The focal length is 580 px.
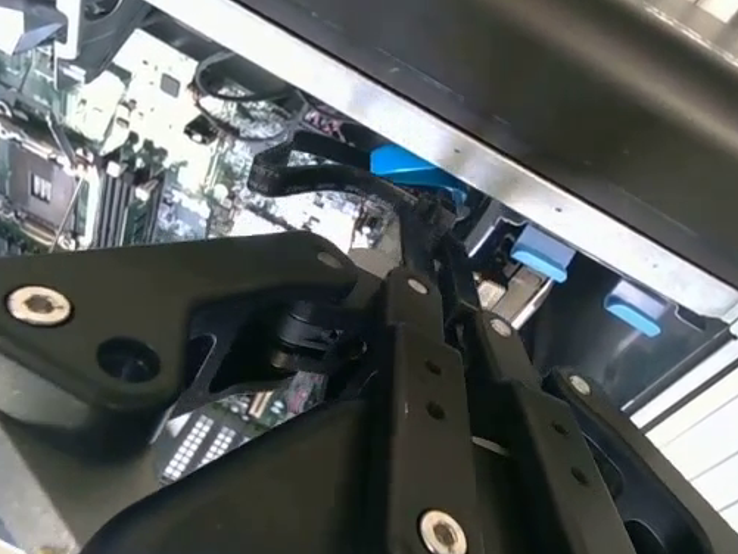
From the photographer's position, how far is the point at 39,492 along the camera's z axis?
0.211ft

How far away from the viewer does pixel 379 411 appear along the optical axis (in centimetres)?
8.3

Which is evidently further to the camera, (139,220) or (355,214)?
(139,220)

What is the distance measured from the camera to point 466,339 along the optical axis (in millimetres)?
123

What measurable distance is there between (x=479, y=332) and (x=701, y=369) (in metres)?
0.080

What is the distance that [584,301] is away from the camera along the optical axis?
0.259m

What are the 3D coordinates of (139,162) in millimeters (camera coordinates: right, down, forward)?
(-138, -69, 359)

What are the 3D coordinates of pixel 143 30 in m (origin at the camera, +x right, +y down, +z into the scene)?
(-0.120, -0.132, 0.316)

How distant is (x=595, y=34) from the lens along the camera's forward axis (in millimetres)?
118

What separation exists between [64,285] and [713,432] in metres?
0.429

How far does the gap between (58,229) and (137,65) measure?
0.156 m

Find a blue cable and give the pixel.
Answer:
[414,170]

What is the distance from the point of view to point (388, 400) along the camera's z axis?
82mm

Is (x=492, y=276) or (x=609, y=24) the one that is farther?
(x=492, y=276)

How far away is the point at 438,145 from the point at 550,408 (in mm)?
70

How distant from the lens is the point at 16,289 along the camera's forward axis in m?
0.072

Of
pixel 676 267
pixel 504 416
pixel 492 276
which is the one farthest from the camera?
pixel 492 276

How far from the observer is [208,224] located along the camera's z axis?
38.2 cm
